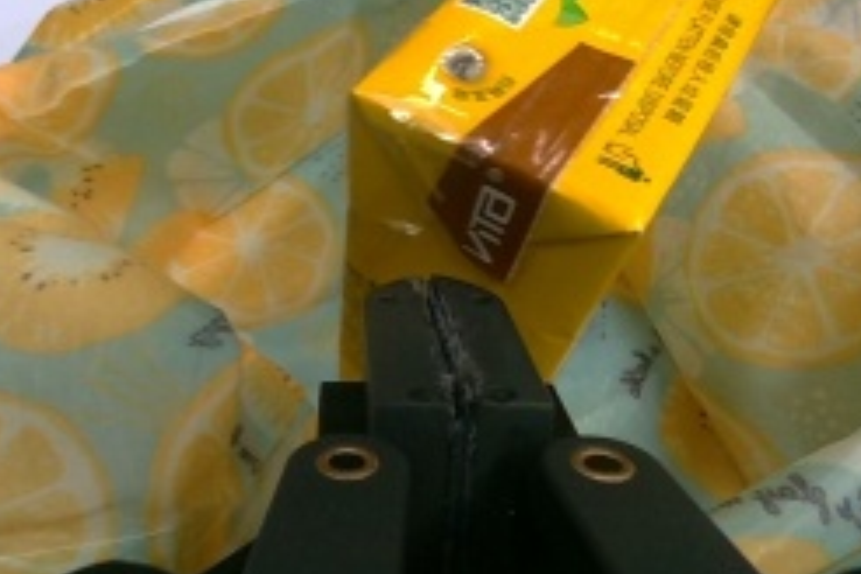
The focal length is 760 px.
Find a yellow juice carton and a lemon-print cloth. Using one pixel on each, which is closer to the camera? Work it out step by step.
Yellow juice carton: pixel (533, 110), depth ≈ 9.5 cm
Lemon-print cloth: pixel (47, 302), depth ≈ 13.1 cm
Depths: 9.5 < 13.1
Closer: yellow juice carton
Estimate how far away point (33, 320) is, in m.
0.130
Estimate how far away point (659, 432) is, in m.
0.187
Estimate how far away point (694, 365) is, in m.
0.178
